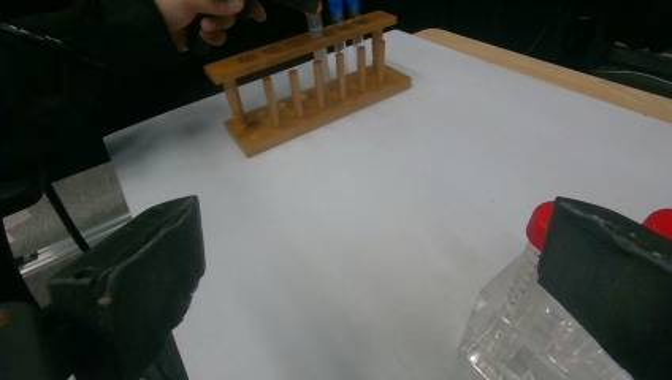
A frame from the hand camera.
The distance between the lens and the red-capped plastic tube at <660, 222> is 0.12m.
